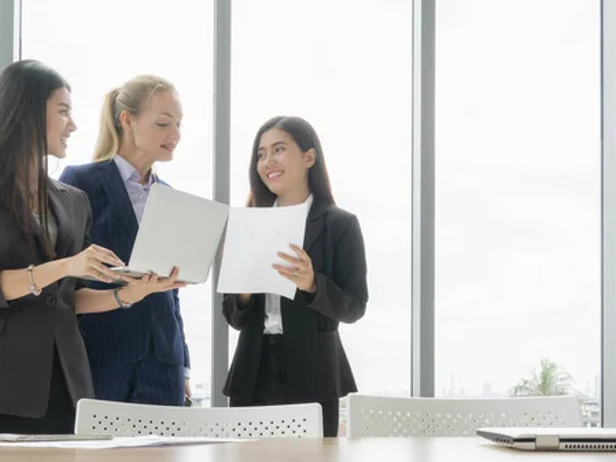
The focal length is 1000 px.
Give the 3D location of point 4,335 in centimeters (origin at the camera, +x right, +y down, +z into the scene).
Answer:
(-72, 25, 237)

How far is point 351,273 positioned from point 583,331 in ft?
3.99

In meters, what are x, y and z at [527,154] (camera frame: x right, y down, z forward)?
(0.83, -0.29, 3.81)

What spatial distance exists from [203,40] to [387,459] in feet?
8.41

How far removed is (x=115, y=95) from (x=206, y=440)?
1.68m

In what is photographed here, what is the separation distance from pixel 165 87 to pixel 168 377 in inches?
34.7

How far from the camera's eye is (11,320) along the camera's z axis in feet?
7.83

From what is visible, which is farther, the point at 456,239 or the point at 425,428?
the point at 456,239

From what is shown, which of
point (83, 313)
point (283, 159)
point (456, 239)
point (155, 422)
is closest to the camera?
point (155, 422)

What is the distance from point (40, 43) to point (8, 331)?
142 centimetres

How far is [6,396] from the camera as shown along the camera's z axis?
7.65 ft

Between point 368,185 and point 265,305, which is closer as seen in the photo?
point 265,305

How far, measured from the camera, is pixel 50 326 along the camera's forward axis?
2423mm

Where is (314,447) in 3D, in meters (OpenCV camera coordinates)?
(0.01, 0.32, 1.47)

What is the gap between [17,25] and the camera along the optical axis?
343cm

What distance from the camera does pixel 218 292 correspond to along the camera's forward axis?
125 inches

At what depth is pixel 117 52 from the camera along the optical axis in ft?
11.5

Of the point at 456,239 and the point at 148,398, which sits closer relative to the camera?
the point at 148,398

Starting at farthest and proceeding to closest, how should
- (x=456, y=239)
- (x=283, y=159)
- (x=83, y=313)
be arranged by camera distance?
(x=456, y=239) → (x=283, y=159) → (x=83, y=313)

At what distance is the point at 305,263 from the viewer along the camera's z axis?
2856 mm

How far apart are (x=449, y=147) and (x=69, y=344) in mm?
1826

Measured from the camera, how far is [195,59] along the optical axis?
11.8ft

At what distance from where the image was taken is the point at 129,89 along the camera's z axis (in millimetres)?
3011
